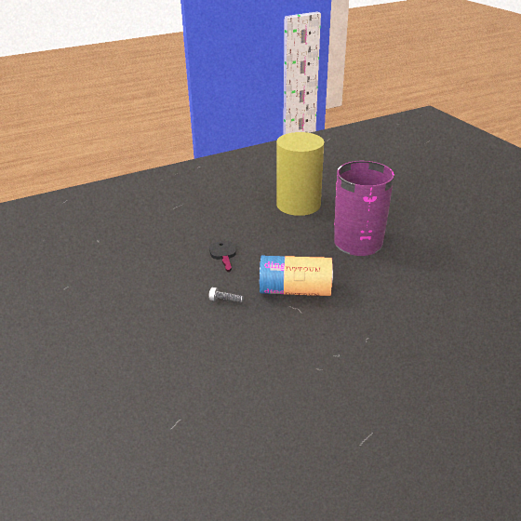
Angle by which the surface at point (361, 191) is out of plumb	1°
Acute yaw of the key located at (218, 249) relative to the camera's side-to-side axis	78°
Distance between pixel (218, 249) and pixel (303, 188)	11.3 cm
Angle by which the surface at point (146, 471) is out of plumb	90°
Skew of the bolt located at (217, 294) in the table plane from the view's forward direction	73°
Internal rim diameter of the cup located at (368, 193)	4.8 cm
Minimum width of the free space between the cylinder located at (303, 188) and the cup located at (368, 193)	4.4 cm
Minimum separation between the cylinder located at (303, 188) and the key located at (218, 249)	8.1 cm
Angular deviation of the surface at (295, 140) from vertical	90°
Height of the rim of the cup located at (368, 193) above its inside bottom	7.3 cm
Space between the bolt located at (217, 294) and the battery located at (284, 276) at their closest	1.5 cm
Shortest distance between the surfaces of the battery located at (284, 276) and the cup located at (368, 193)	4.6 cm
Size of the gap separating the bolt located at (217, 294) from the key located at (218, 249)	3.4 cm
